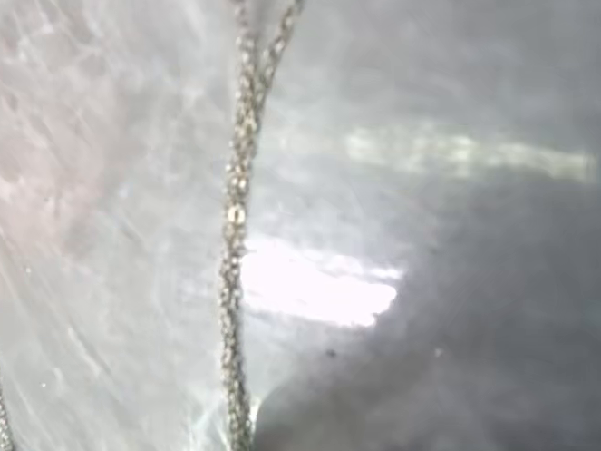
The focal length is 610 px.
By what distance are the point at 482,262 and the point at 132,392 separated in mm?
70

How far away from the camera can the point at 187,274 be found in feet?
0.316

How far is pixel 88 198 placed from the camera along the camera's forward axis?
0.102 meters

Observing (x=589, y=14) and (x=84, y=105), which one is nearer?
(x=589, y=14)

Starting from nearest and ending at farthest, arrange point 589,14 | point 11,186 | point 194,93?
point 589,14 < point 194,93 < point 11,186

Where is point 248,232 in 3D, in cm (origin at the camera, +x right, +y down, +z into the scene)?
(-0.8, 0.1, 8.8)

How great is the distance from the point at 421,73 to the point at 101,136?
0.174 feet

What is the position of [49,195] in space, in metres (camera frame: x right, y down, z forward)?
(-0.046, -0.005, 0.107)

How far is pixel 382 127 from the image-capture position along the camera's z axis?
73mm

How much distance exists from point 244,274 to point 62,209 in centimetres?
3.9

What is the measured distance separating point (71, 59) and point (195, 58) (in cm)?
2.5

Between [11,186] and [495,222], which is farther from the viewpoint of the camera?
[11,186]

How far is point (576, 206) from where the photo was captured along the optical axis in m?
0.067

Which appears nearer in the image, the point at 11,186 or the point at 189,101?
the point at 189,101

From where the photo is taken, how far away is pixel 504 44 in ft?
0.211

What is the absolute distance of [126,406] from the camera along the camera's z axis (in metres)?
0.115

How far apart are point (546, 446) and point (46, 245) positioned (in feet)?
0.285

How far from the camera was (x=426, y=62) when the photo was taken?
6.8cm

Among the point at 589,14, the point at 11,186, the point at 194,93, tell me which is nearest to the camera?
the point at 589,14

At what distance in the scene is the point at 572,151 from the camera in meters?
0.065

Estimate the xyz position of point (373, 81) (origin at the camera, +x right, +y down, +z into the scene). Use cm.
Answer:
(0.8, -1.6, 7.2)

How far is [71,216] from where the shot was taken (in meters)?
0.105
